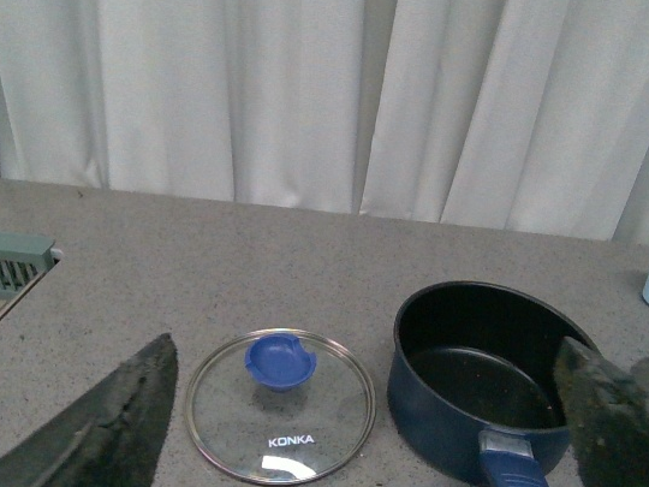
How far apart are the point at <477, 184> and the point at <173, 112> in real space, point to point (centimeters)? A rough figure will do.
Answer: 44
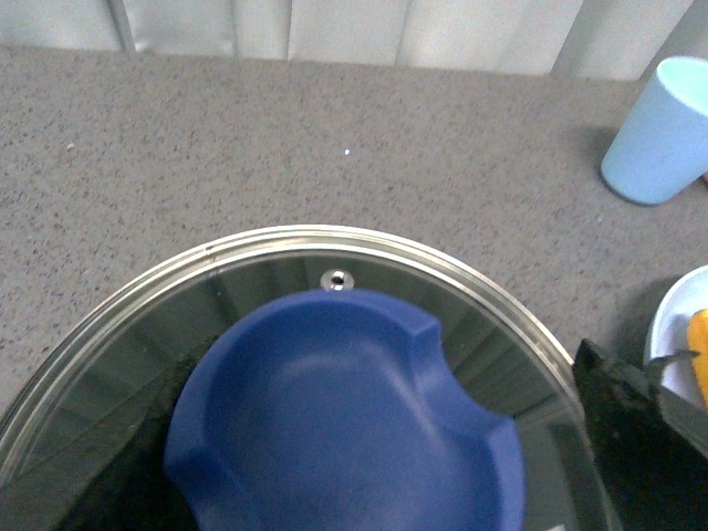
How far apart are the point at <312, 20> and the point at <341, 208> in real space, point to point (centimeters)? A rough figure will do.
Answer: 18
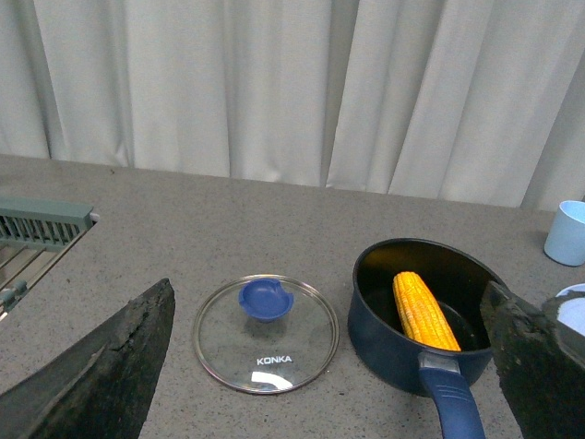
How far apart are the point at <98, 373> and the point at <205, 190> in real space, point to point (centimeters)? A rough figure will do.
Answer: 65
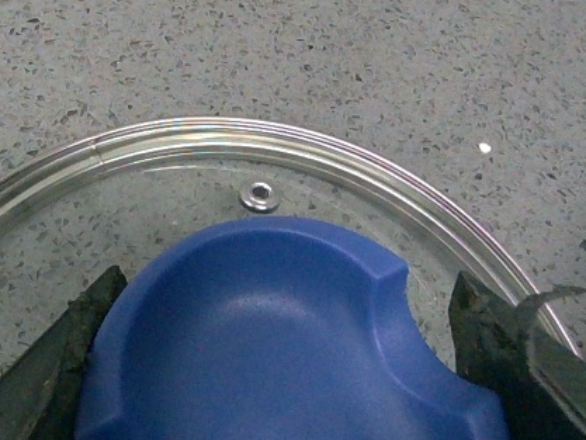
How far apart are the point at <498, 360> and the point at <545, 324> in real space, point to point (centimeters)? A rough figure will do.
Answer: 9
